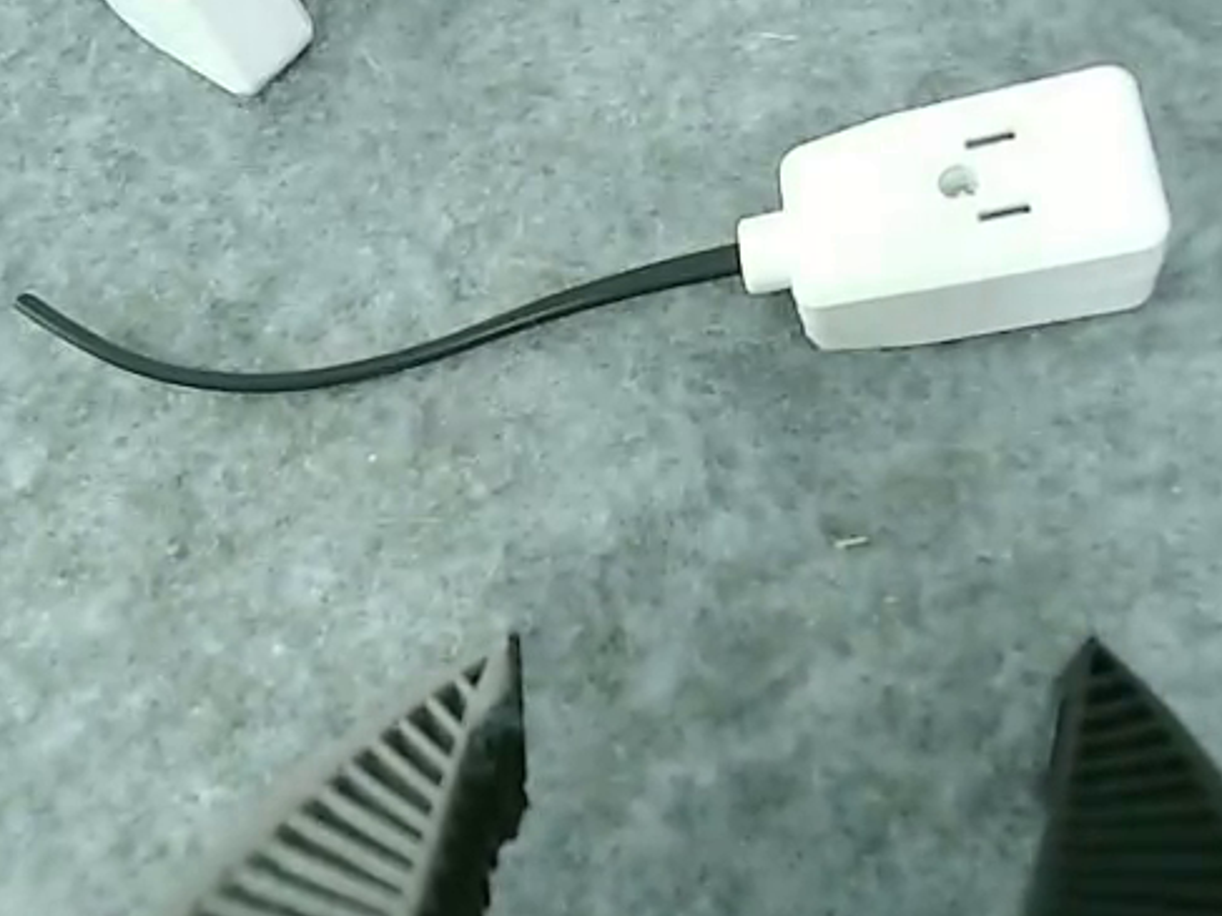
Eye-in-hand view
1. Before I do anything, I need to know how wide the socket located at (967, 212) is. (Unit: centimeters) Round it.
3
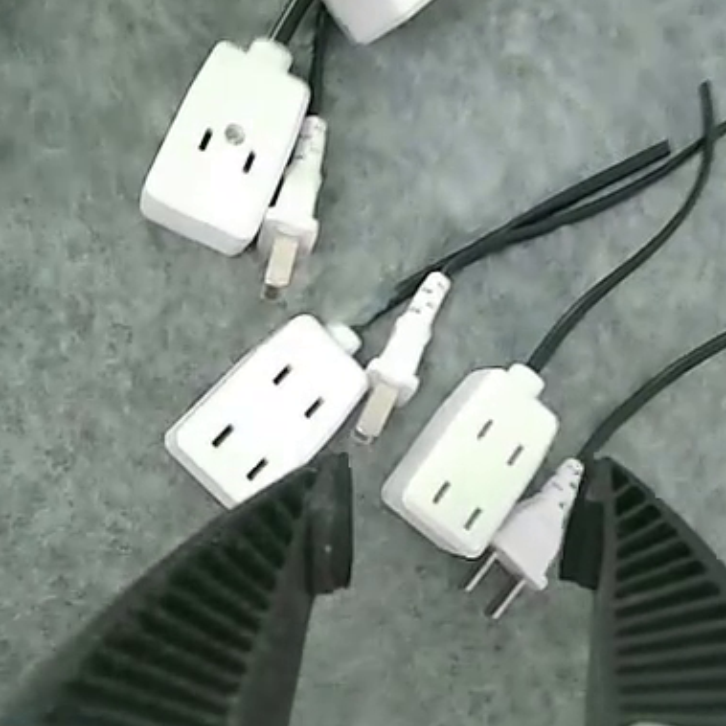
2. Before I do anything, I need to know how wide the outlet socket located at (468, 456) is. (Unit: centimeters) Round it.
3
